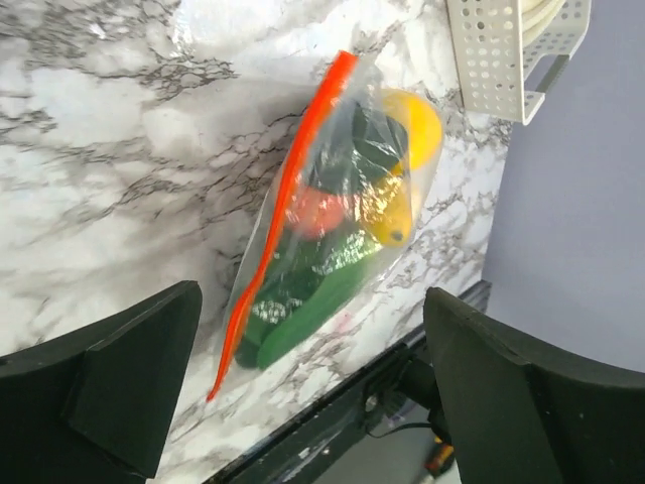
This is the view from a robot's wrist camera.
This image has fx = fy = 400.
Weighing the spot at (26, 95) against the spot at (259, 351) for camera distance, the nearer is the spot at (26, 95).
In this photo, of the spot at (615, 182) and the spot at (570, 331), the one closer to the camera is the spot at (615, 182).
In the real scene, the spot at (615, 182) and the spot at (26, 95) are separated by 747 millimetres, point to point.
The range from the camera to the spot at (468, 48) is 455 millimetres.
